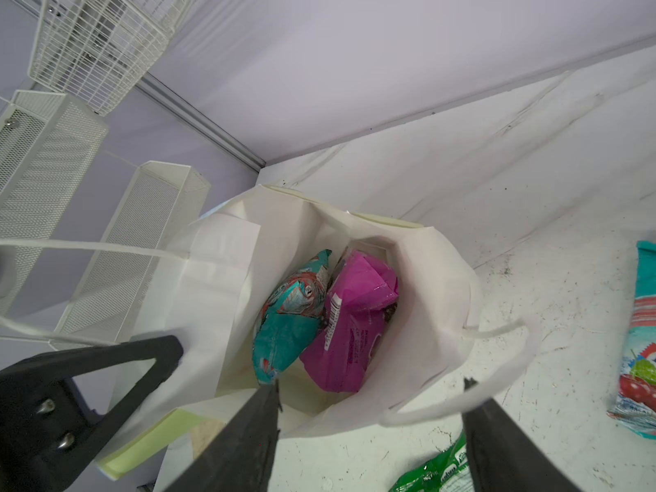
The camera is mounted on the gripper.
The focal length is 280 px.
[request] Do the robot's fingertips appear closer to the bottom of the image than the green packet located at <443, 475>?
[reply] no
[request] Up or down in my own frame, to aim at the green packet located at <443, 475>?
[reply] down
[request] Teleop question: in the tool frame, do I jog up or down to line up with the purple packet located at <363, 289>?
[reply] down
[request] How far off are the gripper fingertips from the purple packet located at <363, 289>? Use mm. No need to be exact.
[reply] approx. 169 mm
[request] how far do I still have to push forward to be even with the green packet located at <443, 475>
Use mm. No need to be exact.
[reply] approx. 85 mm
